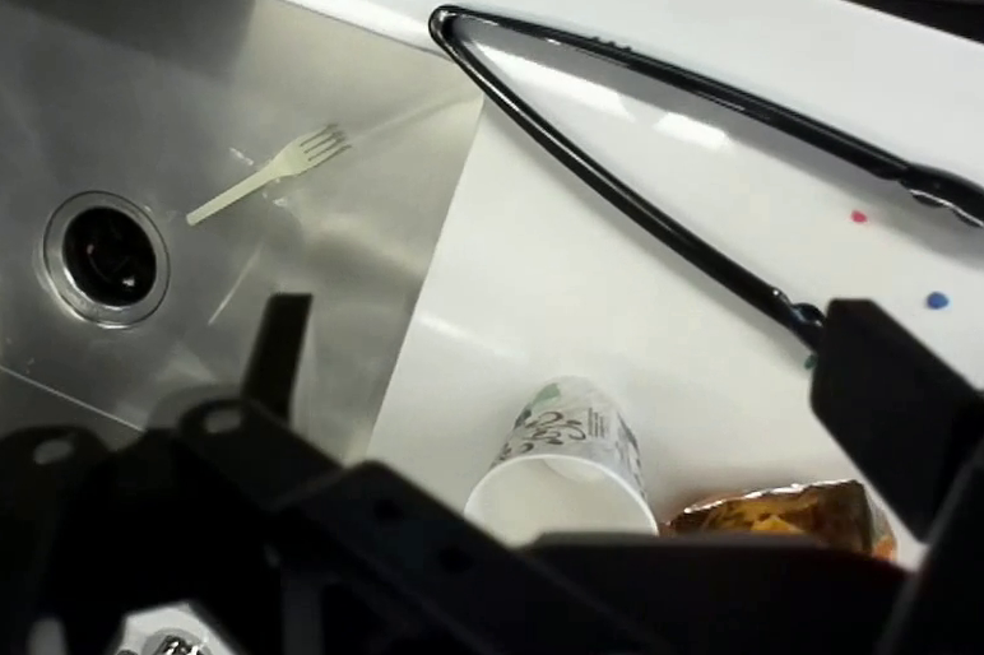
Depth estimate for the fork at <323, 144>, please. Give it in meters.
Close to 0.705 meters.
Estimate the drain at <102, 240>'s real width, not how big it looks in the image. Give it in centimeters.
It's about 11.8 centimeters across.
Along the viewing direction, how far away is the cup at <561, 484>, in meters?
It's 0.418 meters away.
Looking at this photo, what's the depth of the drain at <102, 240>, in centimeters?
79.1 centimeters.
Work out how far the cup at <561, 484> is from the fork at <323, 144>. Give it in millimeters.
Estimated: 364 millimeters.
